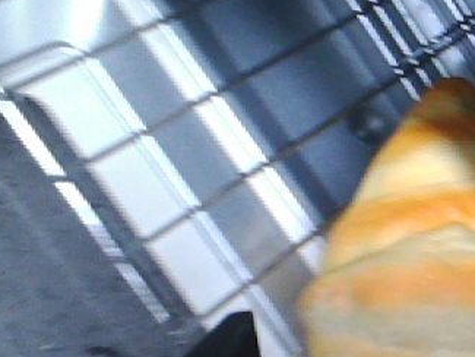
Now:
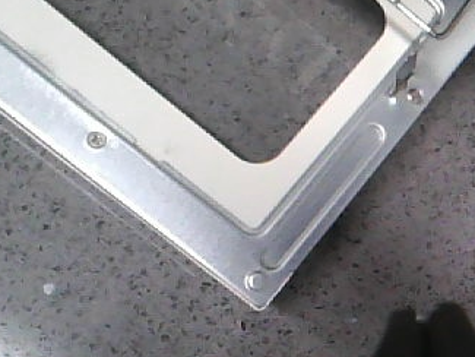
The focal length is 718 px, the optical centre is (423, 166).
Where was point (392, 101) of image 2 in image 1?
out of view
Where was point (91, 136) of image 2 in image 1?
out of view
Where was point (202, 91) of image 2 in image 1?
out of view
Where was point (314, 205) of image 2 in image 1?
out of view
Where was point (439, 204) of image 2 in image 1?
out of view
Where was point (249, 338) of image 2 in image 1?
out of view
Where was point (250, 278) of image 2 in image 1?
out of view
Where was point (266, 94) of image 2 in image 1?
out of view
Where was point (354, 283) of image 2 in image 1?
out of view
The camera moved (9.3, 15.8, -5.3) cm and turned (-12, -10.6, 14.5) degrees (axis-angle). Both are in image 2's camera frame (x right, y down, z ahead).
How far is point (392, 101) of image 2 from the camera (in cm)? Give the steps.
Same point in image 1: out of view, so can't triangulate
Depth by eye: about 30.0 cm
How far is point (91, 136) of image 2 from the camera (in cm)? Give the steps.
Same point in image 1: out of view, so can't triangulate
Depth by eye: about 26.2 cm
